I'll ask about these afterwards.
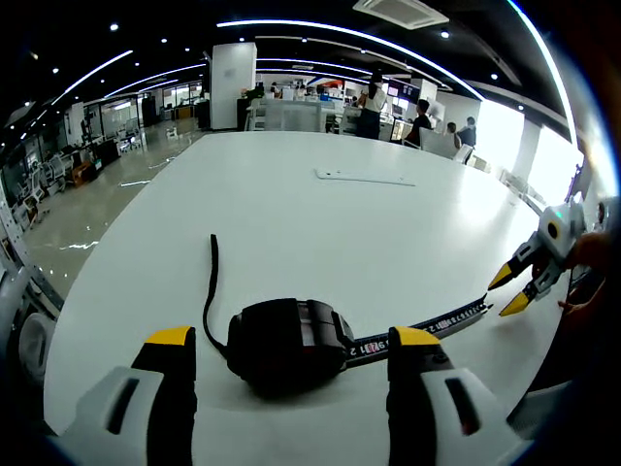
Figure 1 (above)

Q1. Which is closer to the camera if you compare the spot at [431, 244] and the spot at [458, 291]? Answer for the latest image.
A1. the spot at [458, 291]

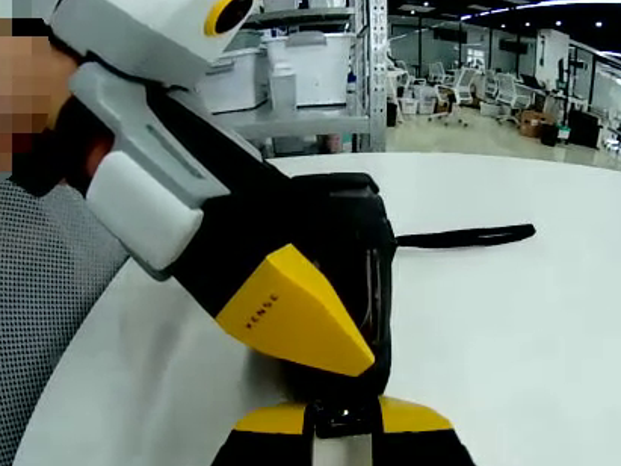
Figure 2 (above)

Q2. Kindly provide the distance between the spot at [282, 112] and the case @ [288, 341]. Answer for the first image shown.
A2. roughly 175.5 centimeters

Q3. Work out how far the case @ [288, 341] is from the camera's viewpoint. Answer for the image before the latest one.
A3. roughly 10.5 centimeters

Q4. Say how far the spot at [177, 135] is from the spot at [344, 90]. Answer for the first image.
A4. roughly 499.1 centimeters

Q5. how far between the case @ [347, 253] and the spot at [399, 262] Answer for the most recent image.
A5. roughly 12.5 centimeters

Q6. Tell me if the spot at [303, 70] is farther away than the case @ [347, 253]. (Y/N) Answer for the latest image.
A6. Y

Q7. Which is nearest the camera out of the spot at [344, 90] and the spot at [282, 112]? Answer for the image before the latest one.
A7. the spot at [282, 112]

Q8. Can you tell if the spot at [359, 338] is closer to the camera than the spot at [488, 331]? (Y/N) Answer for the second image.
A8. Y

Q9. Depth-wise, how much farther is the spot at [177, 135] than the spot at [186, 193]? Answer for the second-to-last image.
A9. roughly 375.1 centimeters

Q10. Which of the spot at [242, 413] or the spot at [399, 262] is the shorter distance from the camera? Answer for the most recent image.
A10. the spot at [242, 413]

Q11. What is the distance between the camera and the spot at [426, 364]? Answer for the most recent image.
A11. roughly 14.8 centimeters

